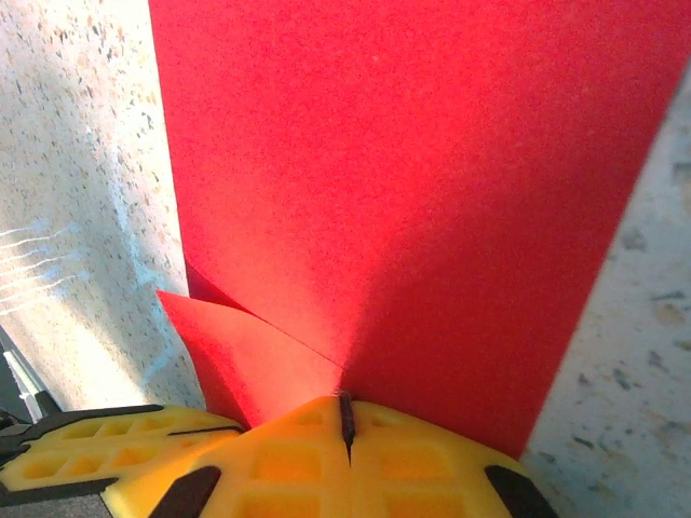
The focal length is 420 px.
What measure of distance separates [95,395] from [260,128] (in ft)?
0.895

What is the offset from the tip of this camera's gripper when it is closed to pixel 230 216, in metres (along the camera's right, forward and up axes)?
(-0.029, 0.006, 0.046)

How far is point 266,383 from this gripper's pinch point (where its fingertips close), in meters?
0.031

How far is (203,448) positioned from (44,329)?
0.285m

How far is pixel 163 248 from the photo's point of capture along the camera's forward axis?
0.428 feet

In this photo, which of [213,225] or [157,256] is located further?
[157,256]

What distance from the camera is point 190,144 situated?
100mm

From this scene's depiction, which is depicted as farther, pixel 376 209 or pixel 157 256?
pixel 157 256

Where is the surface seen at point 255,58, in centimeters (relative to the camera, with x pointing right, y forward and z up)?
(-1.7, 7.6, 3.7)

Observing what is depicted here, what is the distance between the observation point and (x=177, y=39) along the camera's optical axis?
0.090 meters

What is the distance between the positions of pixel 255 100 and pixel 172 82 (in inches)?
1.18

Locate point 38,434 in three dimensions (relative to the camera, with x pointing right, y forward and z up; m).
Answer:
(-0.098, 0.133, -0.054)

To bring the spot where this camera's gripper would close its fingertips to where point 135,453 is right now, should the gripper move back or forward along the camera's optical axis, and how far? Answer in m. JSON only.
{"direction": "forward", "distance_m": 0.027}

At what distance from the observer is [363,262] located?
7.5 cm

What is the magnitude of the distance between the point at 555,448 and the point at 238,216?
7.6 cm

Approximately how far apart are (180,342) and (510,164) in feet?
0.422

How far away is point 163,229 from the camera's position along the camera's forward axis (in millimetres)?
126

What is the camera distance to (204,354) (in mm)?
134

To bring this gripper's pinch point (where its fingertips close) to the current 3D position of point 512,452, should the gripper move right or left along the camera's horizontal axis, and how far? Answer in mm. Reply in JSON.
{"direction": "right", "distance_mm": 25}

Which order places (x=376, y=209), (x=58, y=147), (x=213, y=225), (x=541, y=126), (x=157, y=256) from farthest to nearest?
(x=58, y=147) > (x=157, y=256) > (x=213, y=225) > (x=376, y=209) > (x=541, y=126)

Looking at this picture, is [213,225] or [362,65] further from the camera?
[213,225]

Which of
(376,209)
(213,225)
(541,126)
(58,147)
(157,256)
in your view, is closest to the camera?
(541,126)

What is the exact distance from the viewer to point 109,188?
143 mm

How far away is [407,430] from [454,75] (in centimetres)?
5.7

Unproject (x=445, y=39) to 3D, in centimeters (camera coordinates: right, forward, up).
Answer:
(1.2, 5.3, 2.8)

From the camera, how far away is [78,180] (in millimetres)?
161

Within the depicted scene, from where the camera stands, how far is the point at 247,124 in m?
0.084
